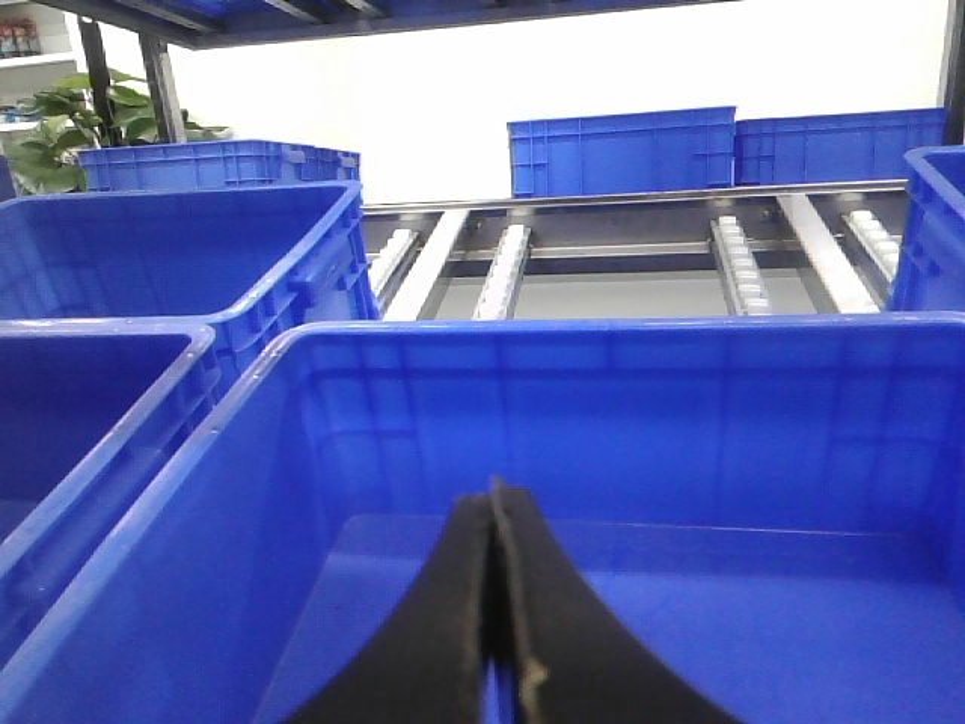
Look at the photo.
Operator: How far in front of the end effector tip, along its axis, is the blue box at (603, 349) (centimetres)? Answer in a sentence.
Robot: The fingertips would draw even with the blue box at (603, 349) after a forward move of 33.1 centimetres.
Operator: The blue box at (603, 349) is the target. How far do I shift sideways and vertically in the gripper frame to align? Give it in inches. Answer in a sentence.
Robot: The gripper should go 2.8 inches to the right and 3.6 inches down.
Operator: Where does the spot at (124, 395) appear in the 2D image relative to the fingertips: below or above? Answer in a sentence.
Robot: In the 2D image, the spot at (124, 395) is above the fingertips.
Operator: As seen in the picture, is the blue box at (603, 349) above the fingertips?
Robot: Yes.
